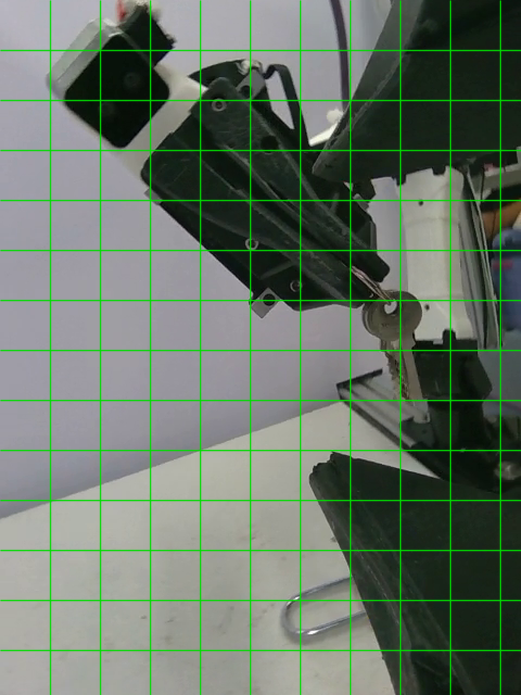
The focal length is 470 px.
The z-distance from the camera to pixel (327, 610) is 41.3 cm.
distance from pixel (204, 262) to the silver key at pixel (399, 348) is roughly 64.8 cm
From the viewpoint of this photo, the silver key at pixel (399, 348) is 16.2 cm away.
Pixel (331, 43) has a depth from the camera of 79.2 cm.
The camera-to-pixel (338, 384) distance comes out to 87.0 cm.
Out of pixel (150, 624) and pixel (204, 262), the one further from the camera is pixel (204, 262).
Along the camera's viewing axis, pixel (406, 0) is 7.1 cm out.
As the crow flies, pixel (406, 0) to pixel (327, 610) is 44.2 cm.
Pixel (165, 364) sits 78.9 cm from the camera.
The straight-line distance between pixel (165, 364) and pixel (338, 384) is 31.4 cm.
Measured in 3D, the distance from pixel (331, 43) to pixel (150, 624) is 89.6 cm.
